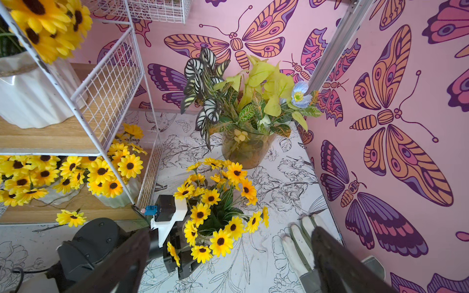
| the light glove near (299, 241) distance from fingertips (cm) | 38.9 |
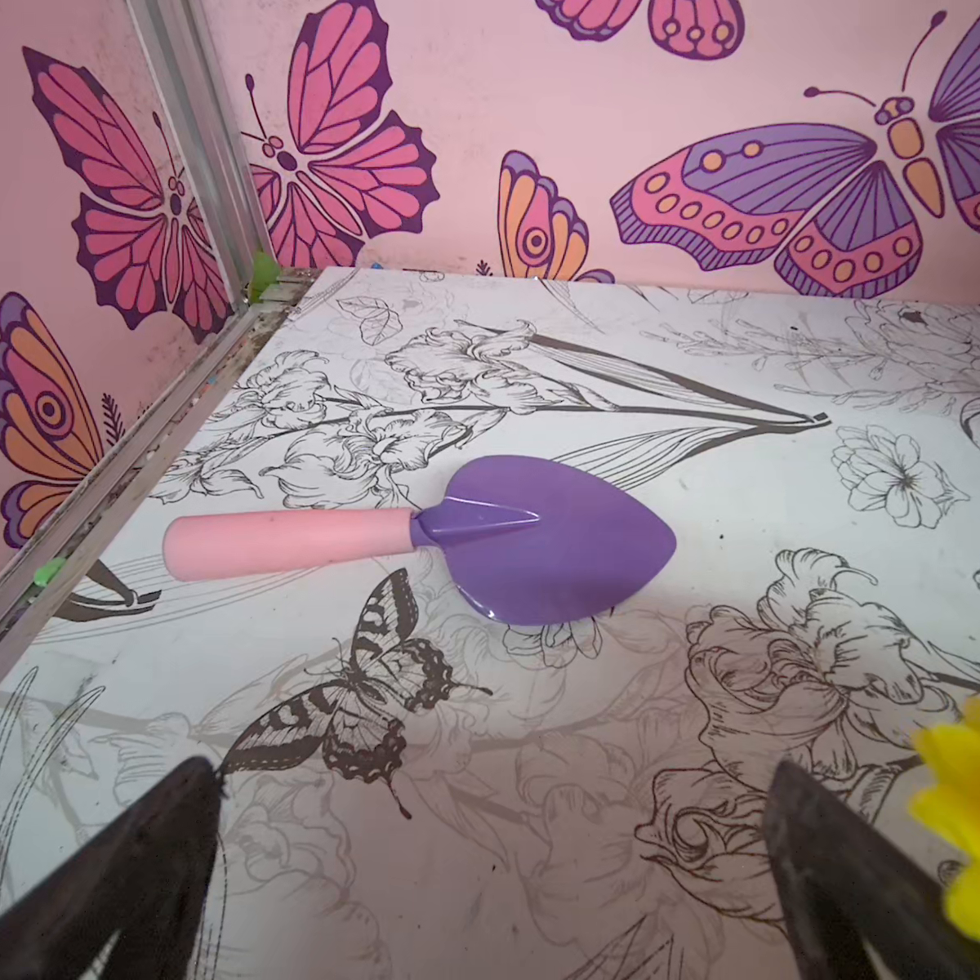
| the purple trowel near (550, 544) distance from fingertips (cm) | 12.8 |
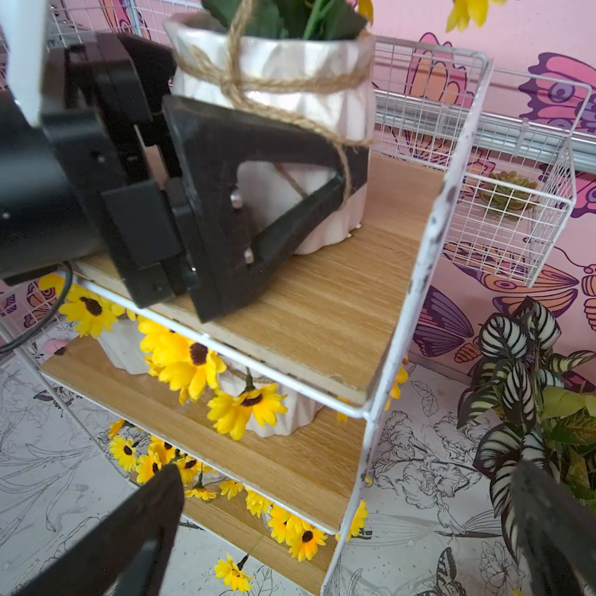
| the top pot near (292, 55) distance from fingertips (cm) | 12.4 |
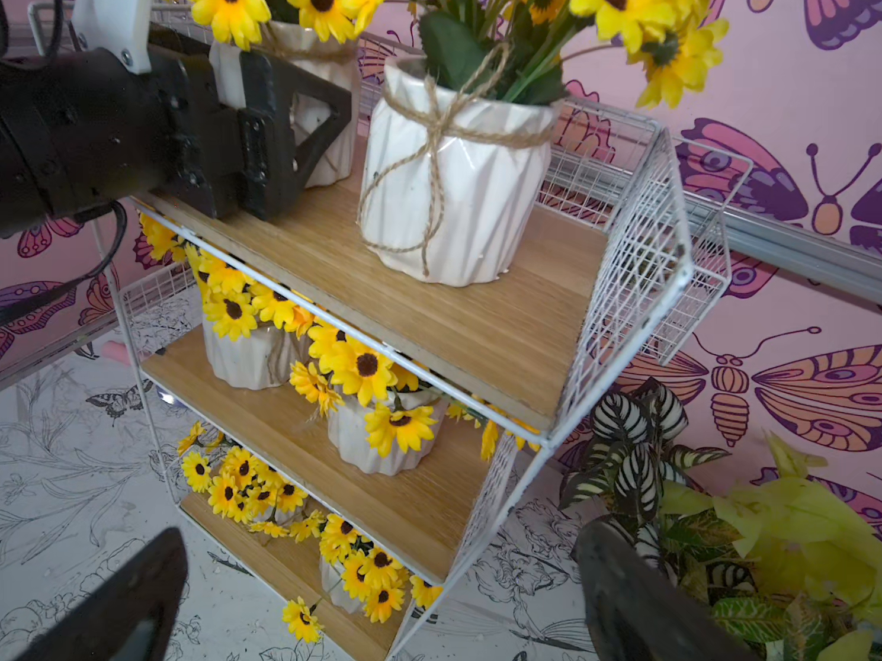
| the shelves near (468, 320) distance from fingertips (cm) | 11.1 |
